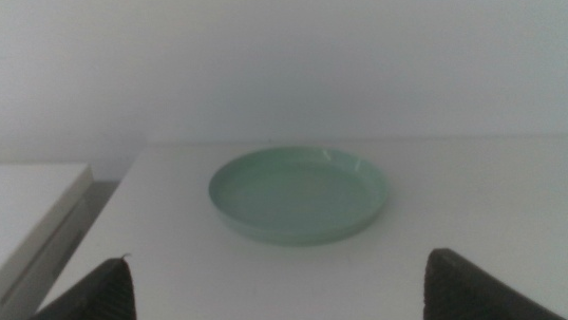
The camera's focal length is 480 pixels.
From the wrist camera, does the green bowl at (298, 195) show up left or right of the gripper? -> In this image, the green bowl sits on the gripper's right.
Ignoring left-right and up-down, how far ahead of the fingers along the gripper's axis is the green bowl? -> Along where the gripper points, the separation between its tips and the green bowl is 0.363m.
